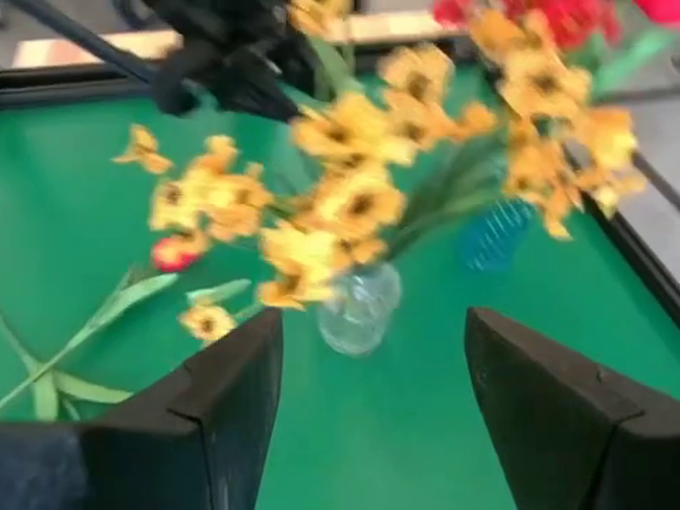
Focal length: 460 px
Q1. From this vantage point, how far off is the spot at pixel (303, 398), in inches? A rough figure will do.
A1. 16 in

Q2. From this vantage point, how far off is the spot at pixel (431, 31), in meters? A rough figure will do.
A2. 0.79 m

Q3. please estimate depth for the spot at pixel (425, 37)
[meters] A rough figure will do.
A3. 0.76 m

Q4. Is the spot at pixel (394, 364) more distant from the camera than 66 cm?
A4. nope

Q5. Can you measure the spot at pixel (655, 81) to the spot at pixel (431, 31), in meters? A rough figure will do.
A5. 2.25 m

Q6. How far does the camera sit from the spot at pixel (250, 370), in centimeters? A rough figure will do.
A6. 7 cm

